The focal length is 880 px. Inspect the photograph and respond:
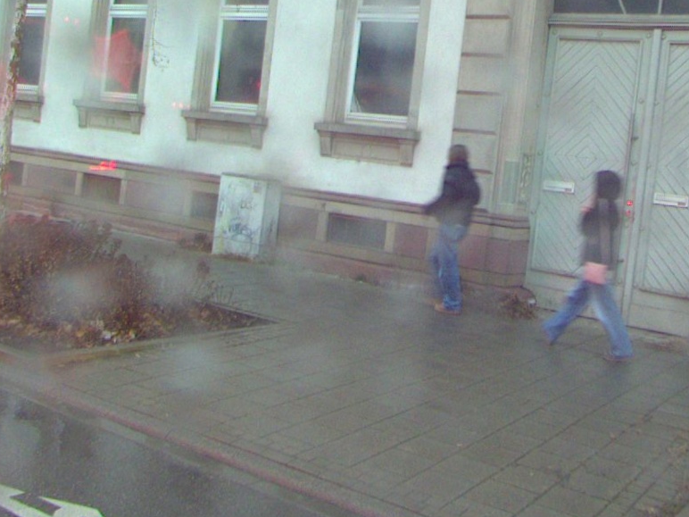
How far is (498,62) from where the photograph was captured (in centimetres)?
970

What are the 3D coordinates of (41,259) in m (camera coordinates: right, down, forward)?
(-2.46, -0.01, 7.44)

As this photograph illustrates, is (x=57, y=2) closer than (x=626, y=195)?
No

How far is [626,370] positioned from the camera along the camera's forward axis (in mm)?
7364

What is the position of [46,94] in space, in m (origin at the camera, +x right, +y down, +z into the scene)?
(-4.80, -2.58, 14.52)

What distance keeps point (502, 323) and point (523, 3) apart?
3485mm

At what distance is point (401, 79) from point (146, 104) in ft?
14.4

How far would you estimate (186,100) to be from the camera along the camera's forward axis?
12716 mm

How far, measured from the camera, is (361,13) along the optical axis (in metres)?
11.1

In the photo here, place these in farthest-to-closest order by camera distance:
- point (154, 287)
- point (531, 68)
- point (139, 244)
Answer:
point (139, 244) → point (531, 68) → point (154, 287)

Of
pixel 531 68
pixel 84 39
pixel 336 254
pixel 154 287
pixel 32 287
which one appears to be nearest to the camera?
pixel 32 287

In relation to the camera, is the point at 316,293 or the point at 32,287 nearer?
the point at 32,287

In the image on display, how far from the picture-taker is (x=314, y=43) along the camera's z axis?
11.3 m

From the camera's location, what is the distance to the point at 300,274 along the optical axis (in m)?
10.9

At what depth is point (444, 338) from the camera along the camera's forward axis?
785 cm

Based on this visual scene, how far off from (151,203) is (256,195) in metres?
2.37

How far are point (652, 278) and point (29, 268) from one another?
615 centimetres

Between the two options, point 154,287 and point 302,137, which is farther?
point 302,137

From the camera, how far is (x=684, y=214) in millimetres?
9067

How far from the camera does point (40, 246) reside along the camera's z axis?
310 inches

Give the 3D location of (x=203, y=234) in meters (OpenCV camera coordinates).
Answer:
(-1.93, -0.34, 12.41)

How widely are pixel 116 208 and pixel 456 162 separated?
6421 mm

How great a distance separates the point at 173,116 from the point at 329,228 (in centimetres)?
323
